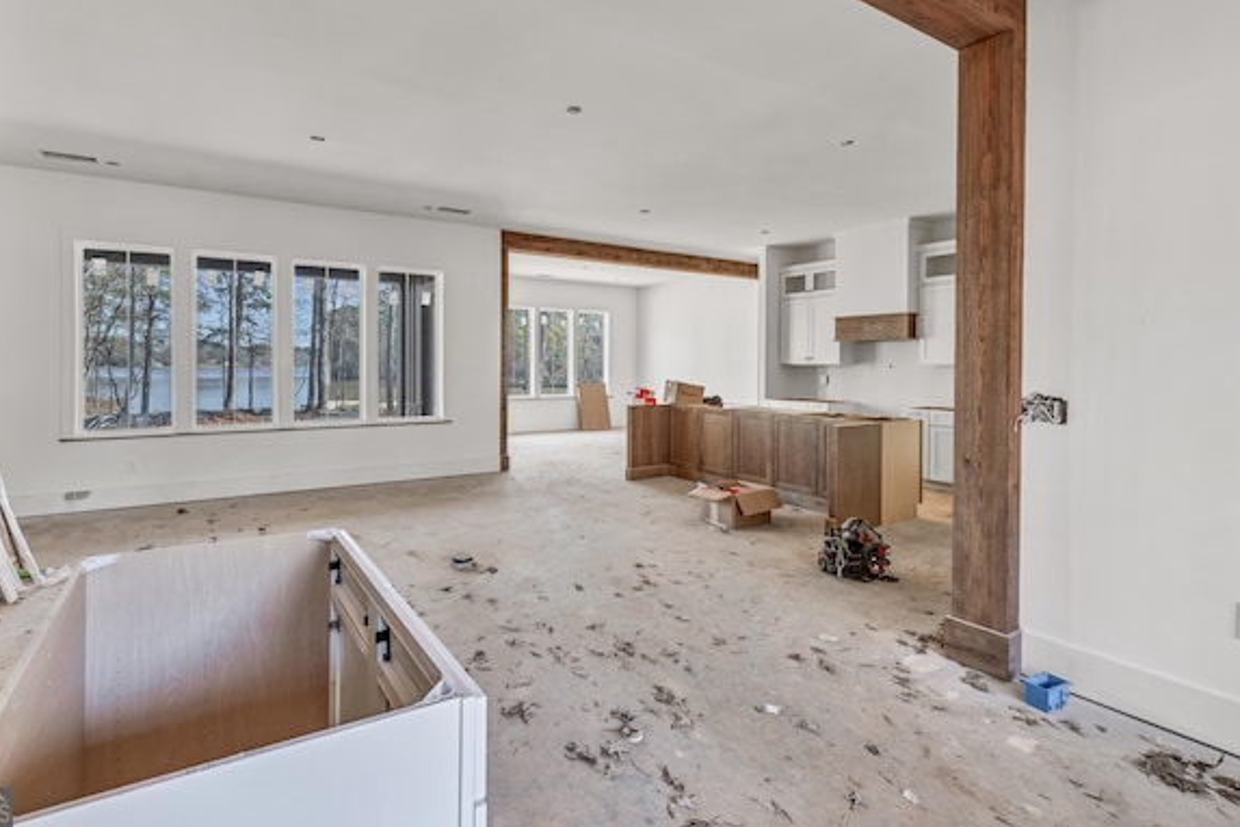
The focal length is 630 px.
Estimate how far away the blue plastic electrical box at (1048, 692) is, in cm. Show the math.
Edge pixels: (1023, 692), (1070, 692)
Actual size ≈ 17.5 cm
Size in pixels = 1070 - 1023 = 47 px
Distance from the camera = focal length × actual size / size in pixels = 630 × 17.5 / 47 = 234.6 cm
